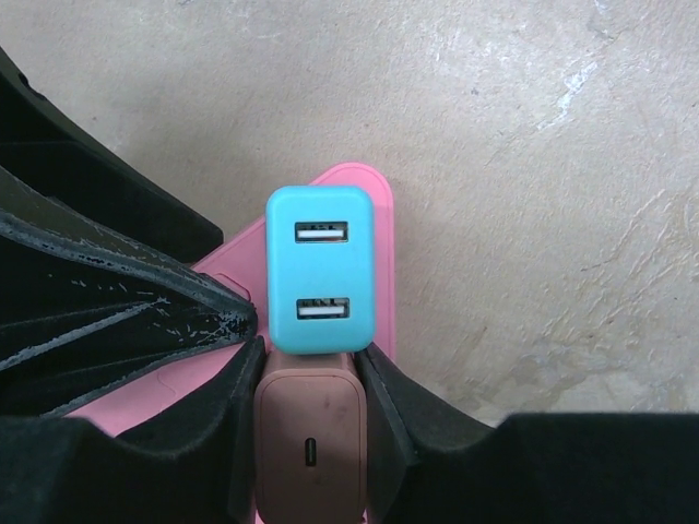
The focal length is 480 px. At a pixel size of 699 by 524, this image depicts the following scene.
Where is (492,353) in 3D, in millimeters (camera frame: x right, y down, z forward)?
(56, 36, 190)

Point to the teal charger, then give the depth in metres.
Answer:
(321, 268), 0.109 metres

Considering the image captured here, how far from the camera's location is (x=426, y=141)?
0.18 meters

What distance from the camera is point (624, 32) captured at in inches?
7.04

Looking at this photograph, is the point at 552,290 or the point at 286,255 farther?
the point at 552,290

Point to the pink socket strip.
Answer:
(365, 186)

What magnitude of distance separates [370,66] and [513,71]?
53mm

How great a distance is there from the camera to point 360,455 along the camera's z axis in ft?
0.37

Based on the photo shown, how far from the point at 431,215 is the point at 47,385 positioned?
0.457 ft

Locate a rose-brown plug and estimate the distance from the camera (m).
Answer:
[310,437], 0.112 m

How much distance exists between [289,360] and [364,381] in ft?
0.06

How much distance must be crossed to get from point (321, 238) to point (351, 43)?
107mm

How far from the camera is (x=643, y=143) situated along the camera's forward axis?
0.18m

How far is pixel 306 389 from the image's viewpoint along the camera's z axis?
11.2 centimetres

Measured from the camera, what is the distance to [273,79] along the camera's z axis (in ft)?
0.60

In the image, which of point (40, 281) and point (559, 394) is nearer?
point (40, 281)

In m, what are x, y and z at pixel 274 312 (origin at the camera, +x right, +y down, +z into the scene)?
(-0.018, 0.012, 0.109)

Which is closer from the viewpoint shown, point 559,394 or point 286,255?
point 286,255

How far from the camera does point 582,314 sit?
187 mm

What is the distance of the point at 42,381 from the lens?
11.5 centimetres
